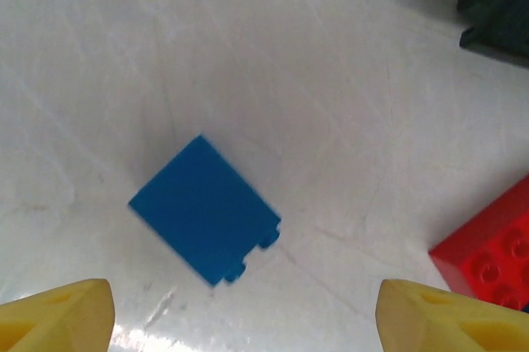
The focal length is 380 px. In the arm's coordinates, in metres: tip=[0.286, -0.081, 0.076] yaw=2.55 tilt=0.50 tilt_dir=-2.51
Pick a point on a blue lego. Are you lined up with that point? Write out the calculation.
Blue lego: pixel (200, 204)
Going straight down, the gripper lands at: (228, 268)
Gap right in the picture ≈ -0.009 m
Gap up in the picture ≈ 0.020 m
Picture right, in the arm's axes = (cos(yaw), sin(yaw)) = (cos(2.55), sin(2.55)) = (-0.830, 0.558)
Picture up, in the arm's axes = (-sin(yaw), cos(yaw)) = (-0.558, -0.830)
Move = gap right × picture right + gap up × picture up = -0.009 × (-0.830, 0.558) + 0.020 × (-0.558, -0.830) = (-0.004, -0.022) m
Goal = tip + move = (0.286, -0.081) + (-0.004, -0.022) = (0.282, -0.103) m
Distance to move = √((-0.004)² + (-0.022)²) = 0.022 m
Lined up (within 0.02 m)? 0.022 ≥ 0.02, so no
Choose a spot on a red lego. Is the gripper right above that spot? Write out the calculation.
Red lego: pixel (498, 259)
Going straight down, the gripper lands at: (228, 268)
Gap right in the picture ≈ 0.107 m
Gap up in the picture ≈ -0.005 m (as if seen from straight overhead; perspective puts the point's pixel above the landing spot)
Picture right, in the arm's axes = (cos(yaw), sin(yaw)) = (cos(2.55), sin(2.55)) = (-0.830, 0.558)
Picture up, in the arm's axes = (-sin(yaw), cos(yaw)) = (-0.558, -0.830)
Move = gap right × picture right + gap up × picture up = 0.107 × (-0.830, 0.558) + (-0.005) × (-0.558, -0.830) = (-0.086, 0.064) m
Goal = tip + move = (0.286, -0.081) + (-0.086, 0.064) = (0.200, -0.017) m
Distance to move = √((-0.086)² + 0.064²) = 0.107 m
Lined up (within 0.02 m)? 0.107 ≥ 0.02, so no
